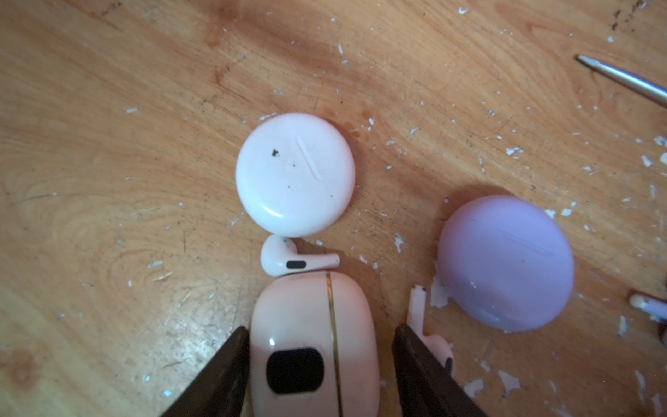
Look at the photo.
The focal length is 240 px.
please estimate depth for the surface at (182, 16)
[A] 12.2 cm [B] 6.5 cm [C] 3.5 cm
A
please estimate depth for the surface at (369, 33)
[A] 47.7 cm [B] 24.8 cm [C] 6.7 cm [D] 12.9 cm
D
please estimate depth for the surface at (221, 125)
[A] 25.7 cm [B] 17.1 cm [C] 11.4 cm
C
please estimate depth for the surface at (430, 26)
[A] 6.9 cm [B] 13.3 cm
B
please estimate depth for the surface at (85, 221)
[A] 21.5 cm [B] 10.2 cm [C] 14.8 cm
B
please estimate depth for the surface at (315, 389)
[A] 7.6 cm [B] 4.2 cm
A
